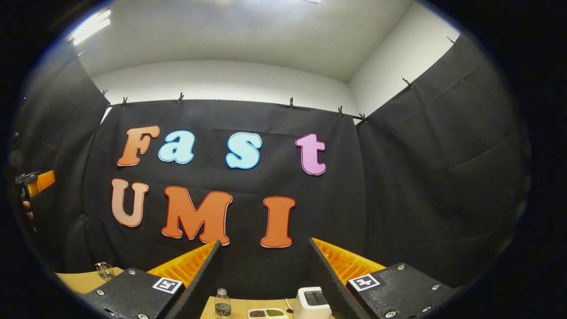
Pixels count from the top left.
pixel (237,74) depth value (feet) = 7.1
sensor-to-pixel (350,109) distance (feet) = 8.7
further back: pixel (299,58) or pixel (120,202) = pixel (299,58)
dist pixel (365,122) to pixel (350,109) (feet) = 5.0
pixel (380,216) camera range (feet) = 2.9
